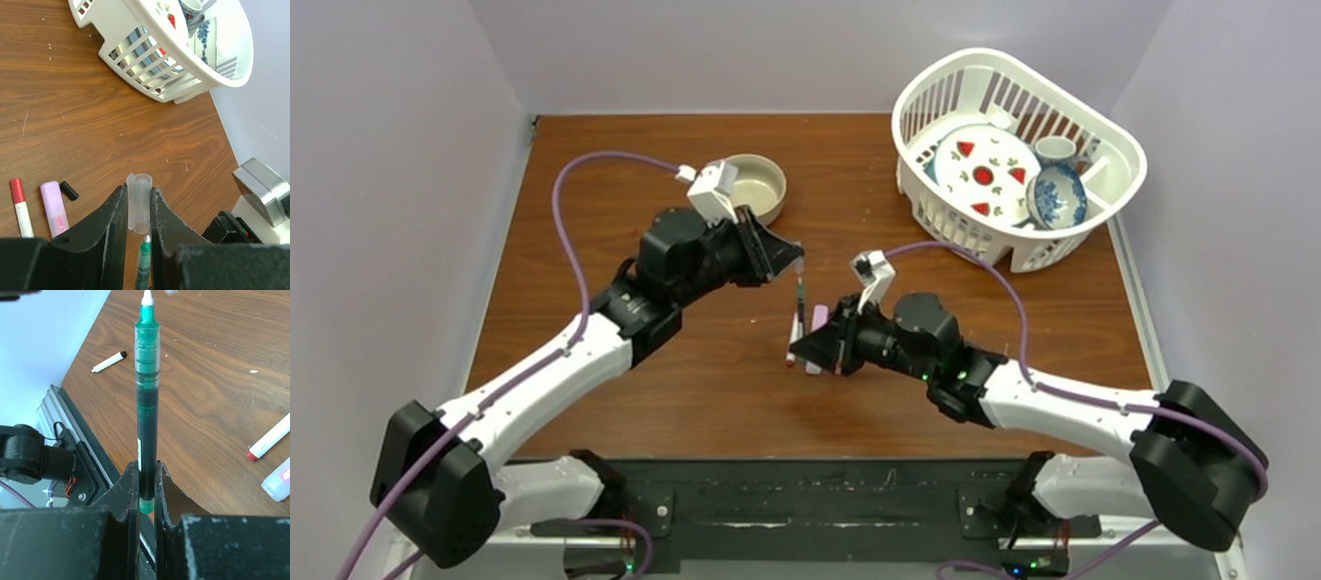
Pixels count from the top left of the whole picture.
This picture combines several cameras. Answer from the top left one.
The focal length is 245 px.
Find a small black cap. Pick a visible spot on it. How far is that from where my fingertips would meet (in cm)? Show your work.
Where the fingertips would meet: at (138, 192), depth ≈ 14.8 cm
Small black cap: at (69, 190), depth ≈ 34.1 cm
Ahead = object depth - fingertip depth = 34.1 - 14.8 = 19.3 cm
Right of the fingertips ≈ -10.8 cm
Down from the fingertips ≈ 2.8 cm
Straight-line distance = √(ahead² + right² + down²) = √(19.3² + (-10.8)² + 2.8²) = 22.3 cm
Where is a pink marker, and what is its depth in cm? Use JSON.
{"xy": [54, 208], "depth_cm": 31.4}
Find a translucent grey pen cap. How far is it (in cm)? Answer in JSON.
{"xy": [139, 203], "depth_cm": 15.0}
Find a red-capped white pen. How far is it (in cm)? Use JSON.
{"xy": [20, 208], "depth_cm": 29.5}
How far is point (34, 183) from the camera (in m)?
0.32
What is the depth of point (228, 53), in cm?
58.8
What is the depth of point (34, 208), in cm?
31.4
